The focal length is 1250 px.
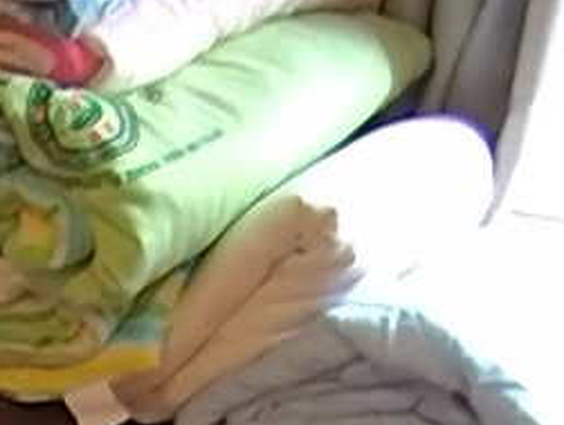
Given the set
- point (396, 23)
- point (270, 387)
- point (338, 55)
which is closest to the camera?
point (270, 387)

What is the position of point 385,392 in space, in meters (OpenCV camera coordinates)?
(0.078, 0.136, 0.953)

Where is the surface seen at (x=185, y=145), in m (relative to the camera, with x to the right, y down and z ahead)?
(-0.075, -0.052, 0.973)

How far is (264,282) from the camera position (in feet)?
3.25

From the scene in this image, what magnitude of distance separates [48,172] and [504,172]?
54.1 cm

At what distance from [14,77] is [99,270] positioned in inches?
6.34

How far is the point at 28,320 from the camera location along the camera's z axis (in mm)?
1028

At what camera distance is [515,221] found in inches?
59.58

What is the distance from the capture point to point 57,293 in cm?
99.8

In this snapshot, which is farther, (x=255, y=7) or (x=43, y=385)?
(x=255, y=7)

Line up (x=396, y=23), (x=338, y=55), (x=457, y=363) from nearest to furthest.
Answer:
(x=457, y=363) → (x=338, y=55) → (x=396, y=23)

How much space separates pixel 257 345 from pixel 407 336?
0.451 feet

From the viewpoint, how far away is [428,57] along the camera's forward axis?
1.41 m

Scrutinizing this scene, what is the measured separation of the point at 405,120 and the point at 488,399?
0.59 m

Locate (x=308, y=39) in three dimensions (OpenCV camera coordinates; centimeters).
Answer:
(2.4, -15.6, 115.3)

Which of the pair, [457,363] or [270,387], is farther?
[270,387]

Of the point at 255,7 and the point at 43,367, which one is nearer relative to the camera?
the point at 43,367

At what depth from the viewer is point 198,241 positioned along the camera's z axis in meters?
0.97

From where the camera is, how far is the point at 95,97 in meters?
0.96

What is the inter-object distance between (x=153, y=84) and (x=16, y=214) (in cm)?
15.5

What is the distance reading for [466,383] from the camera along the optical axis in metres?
0.90

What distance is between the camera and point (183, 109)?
994 mm

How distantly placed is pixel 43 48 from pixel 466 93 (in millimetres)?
550
